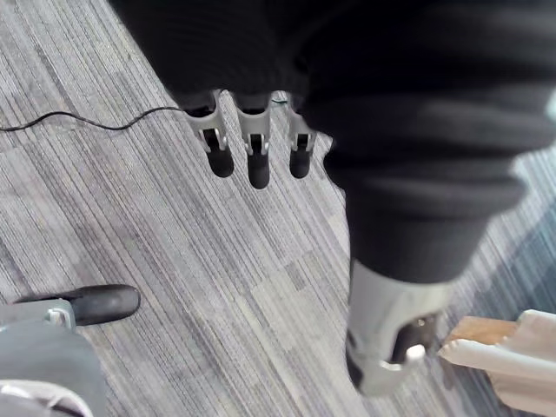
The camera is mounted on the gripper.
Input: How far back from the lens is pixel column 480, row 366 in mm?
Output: 662 mm.
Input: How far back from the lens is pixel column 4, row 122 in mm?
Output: 465 mm.
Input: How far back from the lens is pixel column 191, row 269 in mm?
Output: 573 mm.
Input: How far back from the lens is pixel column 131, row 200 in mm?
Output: 537 mm.
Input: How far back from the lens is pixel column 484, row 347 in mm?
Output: 668 mm.
